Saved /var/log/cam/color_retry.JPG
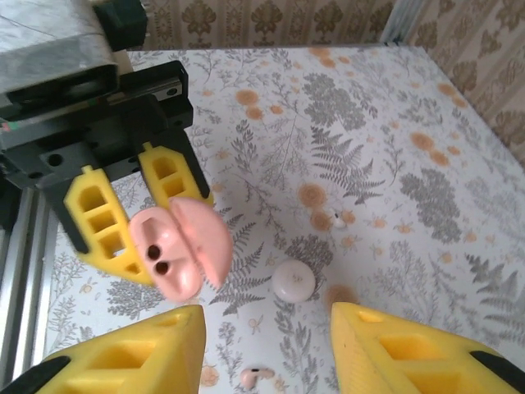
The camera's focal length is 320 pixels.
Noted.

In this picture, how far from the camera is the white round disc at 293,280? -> Around 35.3 cm.
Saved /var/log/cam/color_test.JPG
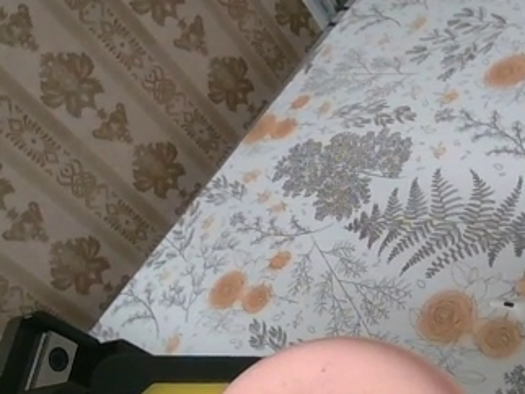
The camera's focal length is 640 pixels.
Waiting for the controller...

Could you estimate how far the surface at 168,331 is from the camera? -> The depth is 57.4 cm.
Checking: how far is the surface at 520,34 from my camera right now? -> 55.4 cm, roughly.
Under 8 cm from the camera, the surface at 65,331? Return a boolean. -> false
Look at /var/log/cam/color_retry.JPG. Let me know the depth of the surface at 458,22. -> Roughly 62.1 cm from the viewpoint.
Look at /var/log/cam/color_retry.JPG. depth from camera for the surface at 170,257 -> I'd estimate 15.0 cm.
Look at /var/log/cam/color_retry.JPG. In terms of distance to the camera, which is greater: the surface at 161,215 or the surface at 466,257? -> It would be the surface at 466,257.
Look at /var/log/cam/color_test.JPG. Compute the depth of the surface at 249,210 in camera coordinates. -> It's 62.1 cm away.
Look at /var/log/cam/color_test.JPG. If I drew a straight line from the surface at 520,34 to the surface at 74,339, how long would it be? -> The distance is about 51.1 cm.
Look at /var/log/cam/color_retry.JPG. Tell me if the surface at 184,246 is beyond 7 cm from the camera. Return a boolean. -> true
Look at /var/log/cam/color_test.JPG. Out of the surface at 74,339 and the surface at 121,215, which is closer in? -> The surface at 74,339 is closer.
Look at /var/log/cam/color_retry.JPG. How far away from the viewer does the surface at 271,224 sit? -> Depth: 41.4 cm.
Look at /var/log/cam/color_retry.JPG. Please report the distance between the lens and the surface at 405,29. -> Estimated at 74.7 cm.
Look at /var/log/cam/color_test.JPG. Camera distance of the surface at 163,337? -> That's 57.2 cm.
